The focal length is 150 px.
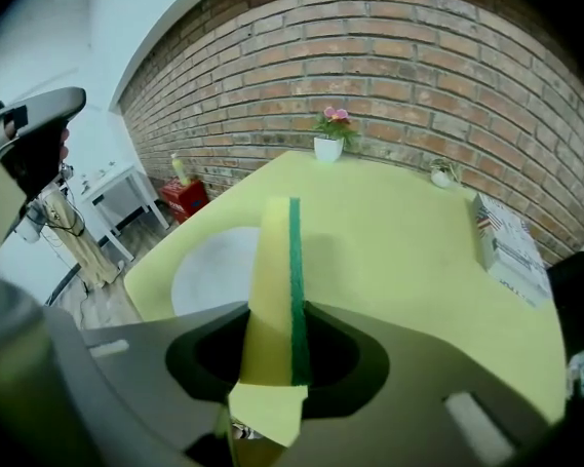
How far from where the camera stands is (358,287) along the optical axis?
167 mm

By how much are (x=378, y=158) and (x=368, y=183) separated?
0.561 ft

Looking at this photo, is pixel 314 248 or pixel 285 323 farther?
pixel 314 248

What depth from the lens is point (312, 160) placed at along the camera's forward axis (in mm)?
439

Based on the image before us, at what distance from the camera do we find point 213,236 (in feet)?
0.708

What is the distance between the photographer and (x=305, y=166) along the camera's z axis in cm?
40.7

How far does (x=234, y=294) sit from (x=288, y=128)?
54.2 cm

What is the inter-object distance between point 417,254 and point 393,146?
35.9 centimetres

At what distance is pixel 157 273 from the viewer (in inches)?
7.02

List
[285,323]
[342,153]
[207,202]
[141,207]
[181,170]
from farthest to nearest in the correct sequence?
[141,207] → [207,202] → [181,170] → [342,153] → [285,323]

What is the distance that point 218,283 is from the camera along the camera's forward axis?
173 mm

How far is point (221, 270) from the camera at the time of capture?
0.610 ft

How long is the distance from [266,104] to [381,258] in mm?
590

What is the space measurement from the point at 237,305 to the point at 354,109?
1.734ft

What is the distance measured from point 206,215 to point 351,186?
30.8 cm

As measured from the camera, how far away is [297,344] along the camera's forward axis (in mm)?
78

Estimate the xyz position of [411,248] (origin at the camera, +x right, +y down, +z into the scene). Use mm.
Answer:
(175, 24, 199)

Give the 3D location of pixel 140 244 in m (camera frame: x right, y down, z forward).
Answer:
(-1.571, 0.135, 1.199)

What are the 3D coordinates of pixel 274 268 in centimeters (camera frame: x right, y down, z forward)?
(-1.2, 2.4, 10.4)

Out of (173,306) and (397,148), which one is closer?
(173,306)

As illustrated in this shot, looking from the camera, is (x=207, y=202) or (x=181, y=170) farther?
(x=207, y=202)

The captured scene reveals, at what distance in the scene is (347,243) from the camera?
213mm

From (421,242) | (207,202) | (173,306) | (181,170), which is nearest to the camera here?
(173,306)
